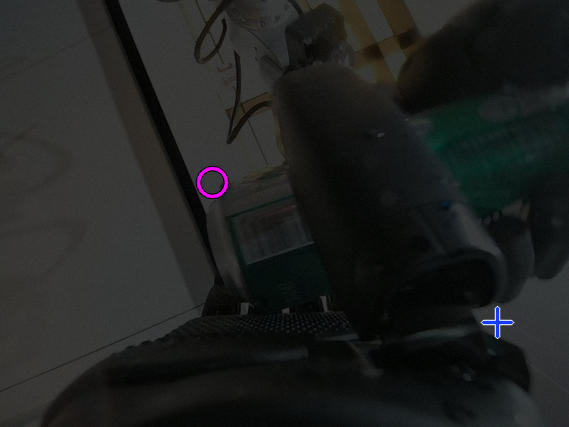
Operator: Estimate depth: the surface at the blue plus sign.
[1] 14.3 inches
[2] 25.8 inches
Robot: 1
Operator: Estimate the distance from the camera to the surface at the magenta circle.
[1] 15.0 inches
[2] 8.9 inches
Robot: 1
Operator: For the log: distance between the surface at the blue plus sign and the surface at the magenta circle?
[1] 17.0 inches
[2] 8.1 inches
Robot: 1
